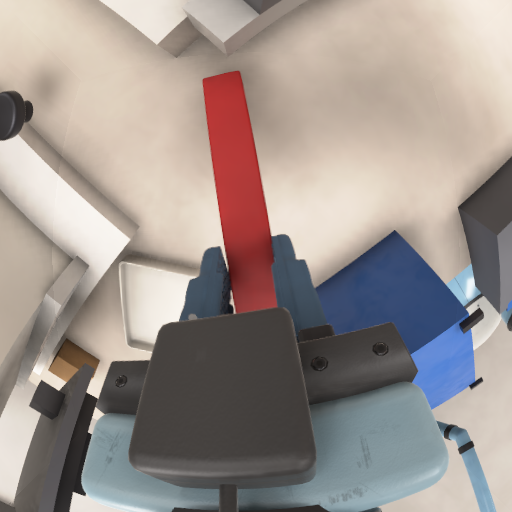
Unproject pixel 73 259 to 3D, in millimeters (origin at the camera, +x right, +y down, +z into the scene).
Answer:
(-217, 4, 256)

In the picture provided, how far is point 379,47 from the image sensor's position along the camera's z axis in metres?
0.176

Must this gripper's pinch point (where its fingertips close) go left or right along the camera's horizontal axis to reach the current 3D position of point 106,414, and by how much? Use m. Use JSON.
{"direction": "left", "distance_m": 0.042}

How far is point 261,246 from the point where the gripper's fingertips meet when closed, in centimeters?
1.1

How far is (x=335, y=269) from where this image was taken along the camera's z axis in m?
0.317

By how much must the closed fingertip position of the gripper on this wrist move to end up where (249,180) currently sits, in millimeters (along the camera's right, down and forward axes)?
(-1, -50, 1)

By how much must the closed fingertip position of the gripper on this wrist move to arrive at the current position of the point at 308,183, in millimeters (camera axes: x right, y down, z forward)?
(58, -77, 98)

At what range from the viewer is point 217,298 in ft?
0.370

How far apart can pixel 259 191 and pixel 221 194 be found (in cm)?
2.4

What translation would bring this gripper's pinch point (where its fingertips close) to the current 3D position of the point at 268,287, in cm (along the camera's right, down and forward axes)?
(1.1, 1.7, -0.1)

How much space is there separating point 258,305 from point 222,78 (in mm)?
166

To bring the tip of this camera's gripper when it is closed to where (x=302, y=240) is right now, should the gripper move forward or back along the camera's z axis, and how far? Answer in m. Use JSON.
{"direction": "forward", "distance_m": 0.134}

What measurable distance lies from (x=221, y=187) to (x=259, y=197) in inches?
1.00

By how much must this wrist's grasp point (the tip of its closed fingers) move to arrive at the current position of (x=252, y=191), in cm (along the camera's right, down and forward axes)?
(0.1, -4.3, 0.0)

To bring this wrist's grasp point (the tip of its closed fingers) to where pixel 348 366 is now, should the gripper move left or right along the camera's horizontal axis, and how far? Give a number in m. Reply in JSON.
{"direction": "right", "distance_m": 0.028}

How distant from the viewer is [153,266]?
0.281 meters

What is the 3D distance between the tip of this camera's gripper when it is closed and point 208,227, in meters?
0.133

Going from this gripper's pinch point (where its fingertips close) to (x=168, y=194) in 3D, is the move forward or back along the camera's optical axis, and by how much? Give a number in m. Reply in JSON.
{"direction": "forward", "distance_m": 0.097}

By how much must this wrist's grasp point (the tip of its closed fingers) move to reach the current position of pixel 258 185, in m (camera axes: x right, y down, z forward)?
(0.005, -0.047, 0.000)

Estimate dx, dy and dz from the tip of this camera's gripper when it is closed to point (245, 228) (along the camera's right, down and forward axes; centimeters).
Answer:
(-0.3, -1.9, 0.1)
